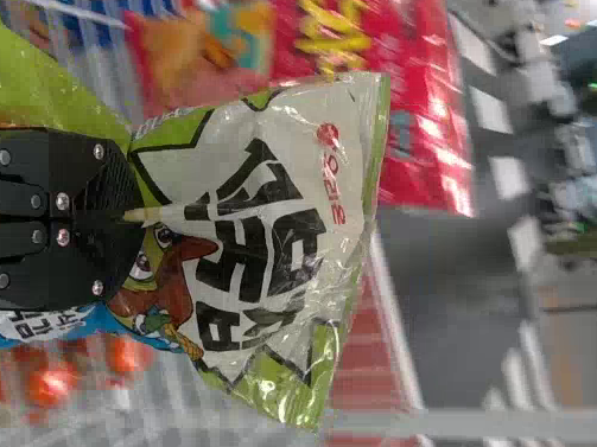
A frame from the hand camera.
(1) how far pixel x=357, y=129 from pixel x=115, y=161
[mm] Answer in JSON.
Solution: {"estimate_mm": 93}
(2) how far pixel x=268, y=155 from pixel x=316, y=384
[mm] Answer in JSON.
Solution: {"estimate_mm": 102}
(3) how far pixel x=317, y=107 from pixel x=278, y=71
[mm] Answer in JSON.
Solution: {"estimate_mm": 144}
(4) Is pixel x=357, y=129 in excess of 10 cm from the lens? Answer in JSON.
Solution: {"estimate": true}
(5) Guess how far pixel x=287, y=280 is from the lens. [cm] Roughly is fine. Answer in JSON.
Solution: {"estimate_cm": 18}
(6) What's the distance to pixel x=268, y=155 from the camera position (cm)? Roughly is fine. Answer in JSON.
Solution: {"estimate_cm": 17}
